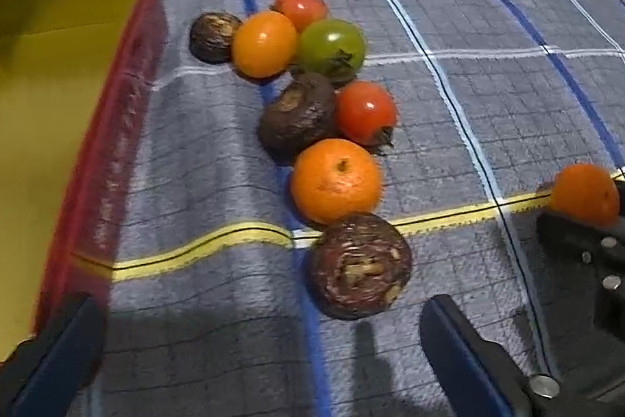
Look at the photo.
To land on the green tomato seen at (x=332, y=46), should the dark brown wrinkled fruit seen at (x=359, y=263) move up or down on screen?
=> up
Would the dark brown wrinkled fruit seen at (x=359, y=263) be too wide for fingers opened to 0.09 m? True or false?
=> false
